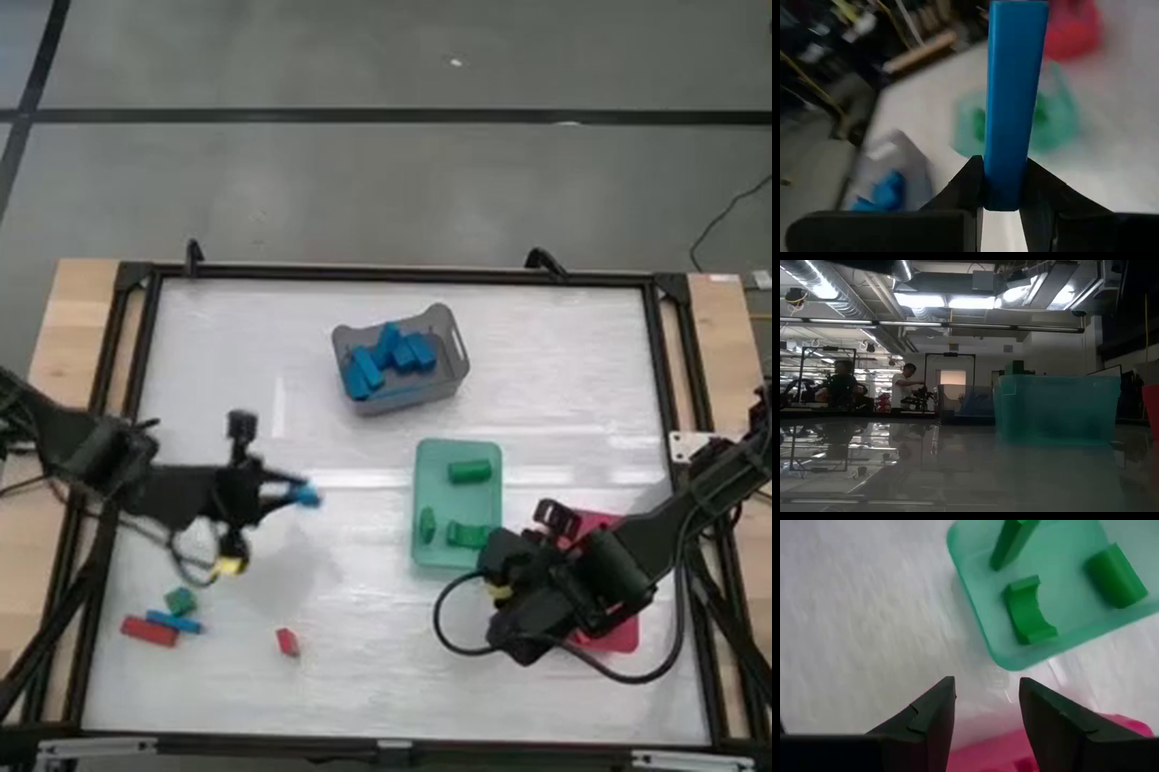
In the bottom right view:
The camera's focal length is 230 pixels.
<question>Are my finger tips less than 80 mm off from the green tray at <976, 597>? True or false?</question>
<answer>false</answer>
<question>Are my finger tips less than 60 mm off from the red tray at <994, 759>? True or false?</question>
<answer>false</answer>
